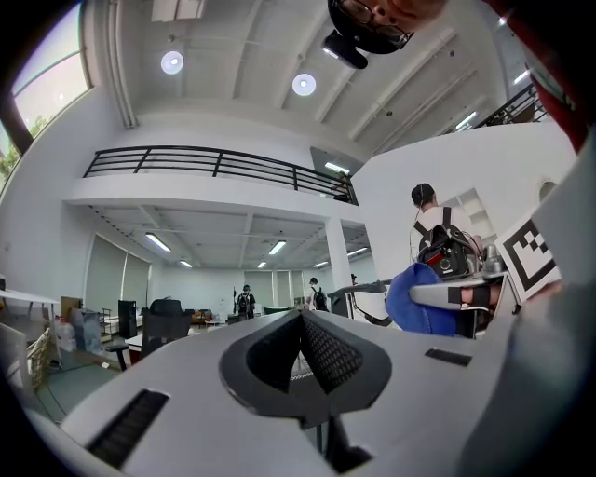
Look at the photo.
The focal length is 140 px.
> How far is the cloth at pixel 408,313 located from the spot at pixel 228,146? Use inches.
It's about 139.1 in.
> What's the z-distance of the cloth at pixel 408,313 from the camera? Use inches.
6.2 in from the camera.
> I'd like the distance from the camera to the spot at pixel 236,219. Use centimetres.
275.4 cm.
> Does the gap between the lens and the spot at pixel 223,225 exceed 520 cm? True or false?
False
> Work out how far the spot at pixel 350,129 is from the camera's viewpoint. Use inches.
Maybe 167.7 in.
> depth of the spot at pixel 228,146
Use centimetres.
249.2 cm from the camera.
